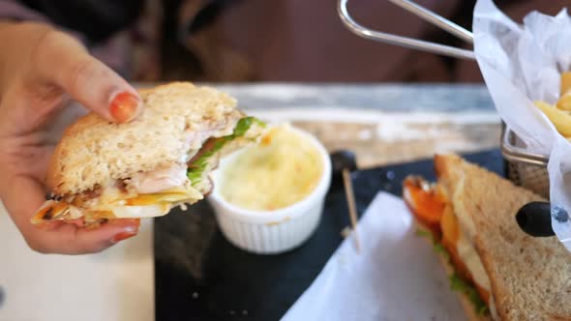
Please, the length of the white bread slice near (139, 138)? I'd guess 10.2 cm.
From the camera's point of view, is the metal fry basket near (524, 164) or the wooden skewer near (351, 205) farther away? It would be the wooden skewer.
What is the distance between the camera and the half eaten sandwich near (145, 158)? Close to 33.4 cm.
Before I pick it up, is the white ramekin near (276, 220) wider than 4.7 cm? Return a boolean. true
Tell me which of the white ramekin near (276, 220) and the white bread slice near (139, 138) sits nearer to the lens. That's the white bread slice.
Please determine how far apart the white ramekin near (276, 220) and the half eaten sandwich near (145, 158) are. Somewhere around 9.3 cm.
